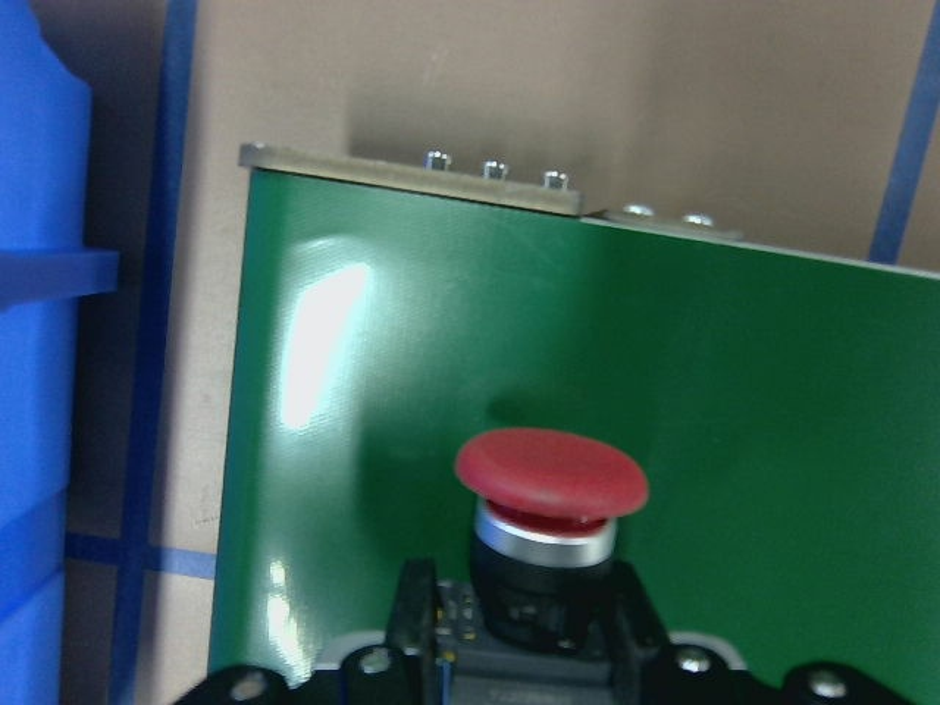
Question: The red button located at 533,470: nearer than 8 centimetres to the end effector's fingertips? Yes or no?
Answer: Yes.

